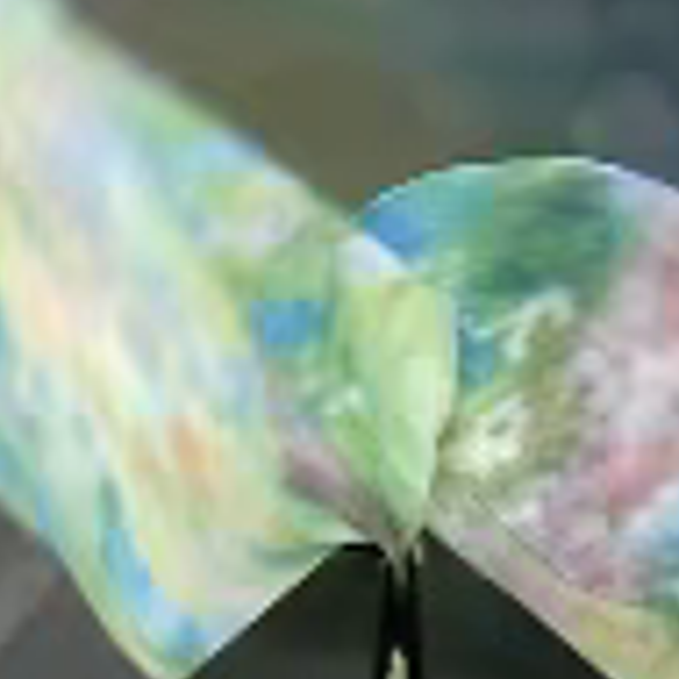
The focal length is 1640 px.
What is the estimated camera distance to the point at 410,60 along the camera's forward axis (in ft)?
1.007

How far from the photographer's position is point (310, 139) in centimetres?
31.2

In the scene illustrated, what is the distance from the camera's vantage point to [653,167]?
303mm

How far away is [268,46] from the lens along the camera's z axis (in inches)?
12.23

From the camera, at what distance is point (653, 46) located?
0.983 feet

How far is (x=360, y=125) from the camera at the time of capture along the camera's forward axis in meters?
0.311

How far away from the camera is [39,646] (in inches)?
13.37

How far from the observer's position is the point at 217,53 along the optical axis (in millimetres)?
312

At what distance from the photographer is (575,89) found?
303 millimetres
